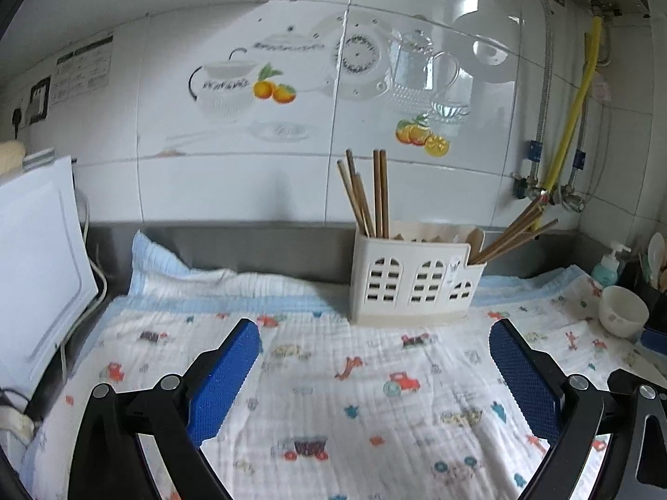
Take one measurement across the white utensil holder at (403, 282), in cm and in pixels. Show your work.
Real size: about 15.3 cm
Edges: (415, 325), (419, 224)
Apparent size = sqrt((419 - 415)^2 + (325 - 224)^2) = 101 px
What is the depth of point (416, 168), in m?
0.469
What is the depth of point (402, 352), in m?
0.365
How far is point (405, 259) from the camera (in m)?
0.365
